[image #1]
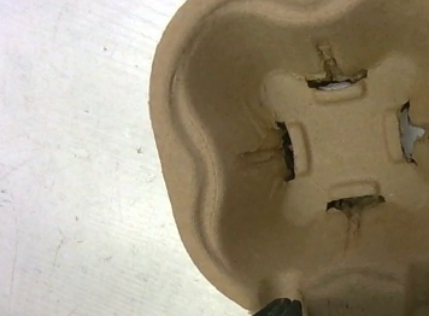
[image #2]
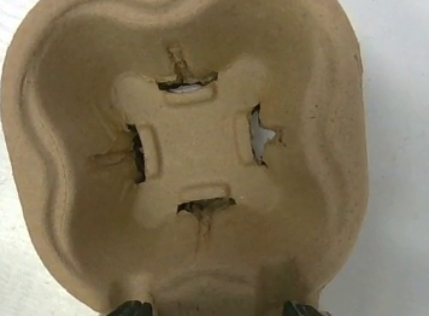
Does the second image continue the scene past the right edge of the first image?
yes
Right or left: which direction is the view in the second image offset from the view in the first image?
right
